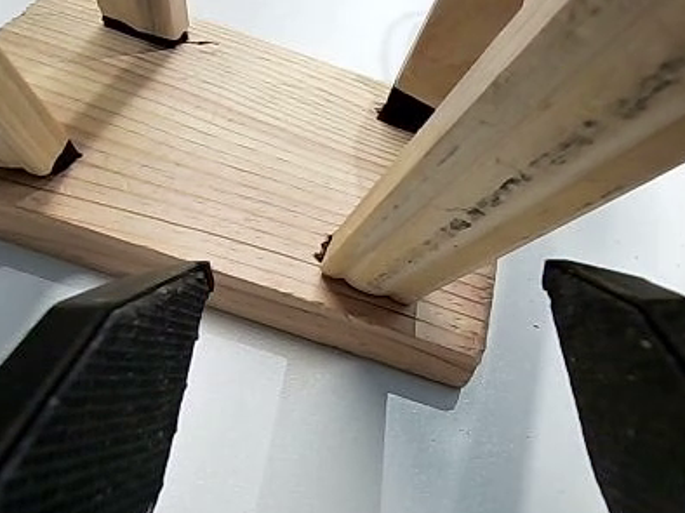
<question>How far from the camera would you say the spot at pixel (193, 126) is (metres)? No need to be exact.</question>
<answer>The spot at pixel (193, 126) sits about 0.22m away.</answer>
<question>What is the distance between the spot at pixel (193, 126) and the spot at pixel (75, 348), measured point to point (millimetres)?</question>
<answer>Roughly 170mm in a straight line.</answer>
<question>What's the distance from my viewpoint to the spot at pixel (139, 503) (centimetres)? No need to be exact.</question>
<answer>The camera is 8cm from the spot at pixel (139, 503).</answer>
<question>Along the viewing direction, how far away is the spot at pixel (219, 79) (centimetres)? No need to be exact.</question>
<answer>Approximately 24cm.</answer>
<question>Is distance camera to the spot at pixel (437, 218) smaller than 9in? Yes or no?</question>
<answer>yes</answer>
